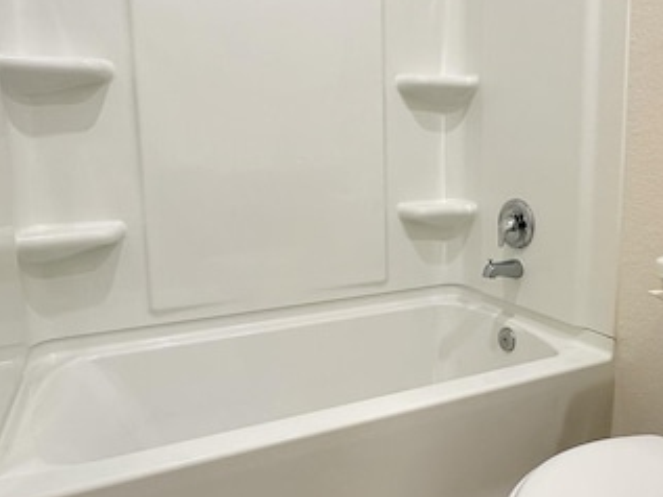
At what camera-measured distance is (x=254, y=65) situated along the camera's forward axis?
1581 mm

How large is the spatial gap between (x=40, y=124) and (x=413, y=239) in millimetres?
1152

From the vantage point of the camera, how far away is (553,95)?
1.44 meters

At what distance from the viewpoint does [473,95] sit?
5.84 ft

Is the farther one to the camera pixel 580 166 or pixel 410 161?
pixel 410 161

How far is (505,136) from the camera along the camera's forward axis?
164cm

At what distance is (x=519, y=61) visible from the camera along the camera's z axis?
1.54 m

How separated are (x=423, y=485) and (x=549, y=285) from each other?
0.67 metres

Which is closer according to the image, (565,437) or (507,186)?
(565,437)

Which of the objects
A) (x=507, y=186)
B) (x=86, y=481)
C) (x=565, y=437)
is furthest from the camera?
(x=507, y=186)

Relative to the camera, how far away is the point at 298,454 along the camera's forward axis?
41.2 inches

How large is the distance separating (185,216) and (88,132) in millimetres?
331

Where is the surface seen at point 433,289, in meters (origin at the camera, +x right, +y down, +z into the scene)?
(0.37, 0.14, 1.92)

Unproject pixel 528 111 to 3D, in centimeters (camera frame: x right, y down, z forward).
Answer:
(58, -40, 153)

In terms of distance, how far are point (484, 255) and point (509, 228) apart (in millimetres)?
219

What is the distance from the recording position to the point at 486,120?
5.64 feet

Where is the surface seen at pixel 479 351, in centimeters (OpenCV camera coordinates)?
(48, 33, 174)

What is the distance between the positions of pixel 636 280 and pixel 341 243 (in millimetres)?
862

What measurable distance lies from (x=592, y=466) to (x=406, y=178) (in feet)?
3.72

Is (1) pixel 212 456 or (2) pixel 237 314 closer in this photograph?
(1) pixel 212 456

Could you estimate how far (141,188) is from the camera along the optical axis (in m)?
1.54

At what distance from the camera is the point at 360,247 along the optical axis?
1.80m

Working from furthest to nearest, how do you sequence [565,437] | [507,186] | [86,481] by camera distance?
[507,186], [565,437], [86,481]
